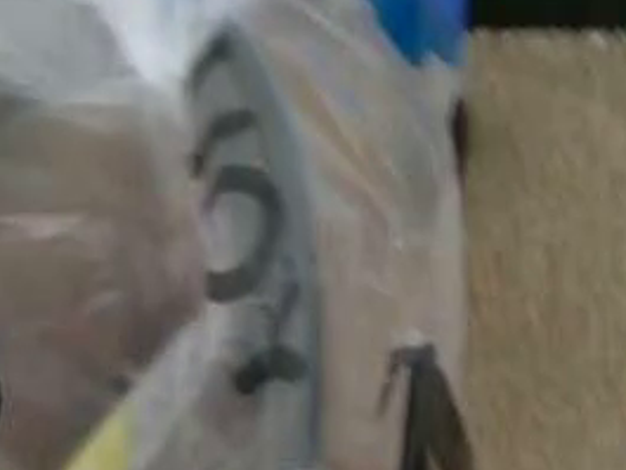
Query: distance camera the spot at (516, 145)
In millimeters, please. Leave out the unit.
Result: 490
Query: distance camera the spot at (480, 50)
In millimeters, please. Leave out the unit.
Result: 518
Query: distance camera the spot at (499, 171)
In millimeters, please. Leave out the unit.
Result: 486
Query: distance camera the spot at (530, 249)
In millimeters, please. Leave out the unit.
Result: 465
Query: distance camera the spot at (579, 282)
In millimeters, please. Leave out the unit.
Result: 453
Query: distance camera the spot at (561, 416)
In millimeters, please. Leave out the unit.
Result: 428
